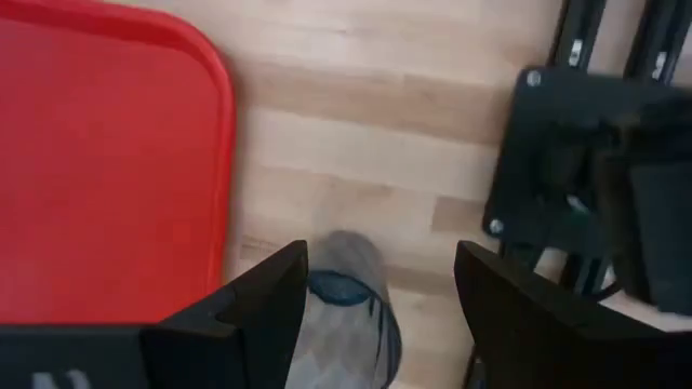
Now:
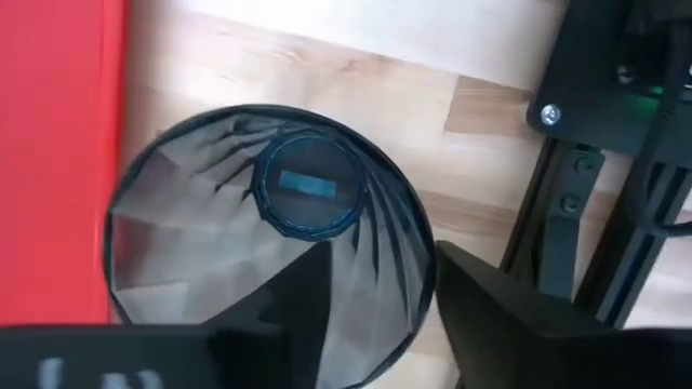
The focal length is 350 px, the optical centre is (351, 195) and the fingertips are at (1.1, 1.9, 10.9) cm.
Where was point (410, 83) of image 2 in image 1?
[406, 200]
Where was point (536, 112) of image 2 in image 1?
[487, 225]
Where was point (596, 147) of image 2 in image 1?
[534, 245]
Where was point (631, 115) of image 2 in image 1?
[555, 222]
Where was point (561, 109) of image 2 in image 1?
[503, 222]
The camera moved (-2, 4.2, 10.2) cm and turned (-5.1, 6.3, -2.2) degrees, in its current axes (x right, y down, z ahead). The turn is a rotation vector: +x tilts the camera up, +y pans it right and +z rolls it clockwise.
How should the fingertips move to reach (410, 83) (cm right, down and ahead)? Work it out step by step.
In image 1: (406, 200)
Lens distortion: small
Without the rotation = (406, 200) rotated by (5.1, -6.3, 2.2) degrees = (368, 170)
Parallax in y = 170 - 83 = 87 px
Pixels from centre = 170 - 195 = -25 px
Depth = (focal length · move down - pixels from centre · move ahead) / parallax = (350 · 4.2 - (-25) · 10.2) / 87 = (1470 - (-255)) / 87 = 1725 / 87 = 19.8 cm
Right of the camera = (x - centre x) · depth / focal length = (410 - 351) · 19.8 / 350 = 3.3 cm
Down from the camera = (y - centre y) · depth / focal length = (83 - 195) · 19.8 / 350 = -6.3 cm
From the fingertips = (right, down, depth) - fingertips = (3.3, -6.3, 19.8) - (1.1, 1.9, 10.9) = (2.2, -8.2, 8.9) cm
Would the fingertips close on that exact spot? no
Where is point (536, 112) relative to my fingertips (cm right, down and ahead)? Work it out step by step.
In image 1: (487, 225)
Lens distortion: small
Without the rotation = (487, 225) rotated by (5.1, -6.3, 2.2) degrees = (443, 198)
Parallax in x = 443 - 536 = -93 px
Pixels from centre = 443 - 351 = 92 px
Depth = (focal length · move right - pixels from centre · move ahead) / parallax = (350 · (-2) - 92 · 10.2) / (-93) = (-700 - 938.4) / (-93) = -1638.4 / (-93) = 17.6 cm
Right of the camera = (x - centre x) · depth / focal length = (536 - 351) · 17.6 / 350 = 9.3 cm
Down from the camera = (y - centre y) · depth / focal length = (112 - 195) · 17.6 / 350 = -4.2 cm
From the fingertips = (right, down, depth) - fingertips = (9.3, -4.2, 17.6) - (1.1, 1.9, 10.9) = (8.2, -6.1, 6.7) cm
Would the fingertips close on that exact spot? no
